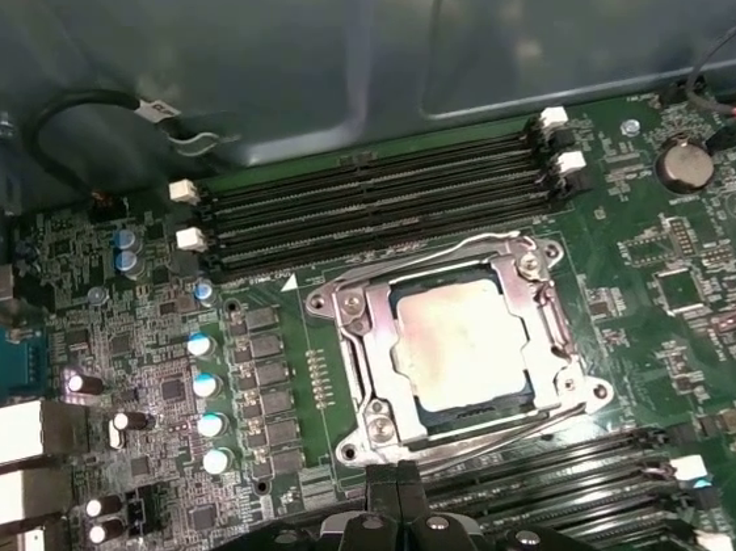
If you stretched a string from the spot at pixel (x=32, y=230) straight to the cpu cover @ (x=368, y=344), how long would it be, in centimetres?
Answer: 14.2
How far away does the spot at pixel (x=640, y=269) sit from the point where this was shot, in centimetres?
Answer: 20.6
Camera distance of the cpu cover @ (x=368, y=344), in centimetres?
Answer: 18.9
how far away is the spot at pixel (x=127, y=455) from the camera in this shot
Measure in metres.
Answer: 0.181
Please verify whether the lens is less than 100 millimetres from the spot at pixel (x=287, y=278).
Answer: no
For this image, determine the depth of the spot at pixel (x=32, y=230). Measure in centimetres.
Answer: 20.5
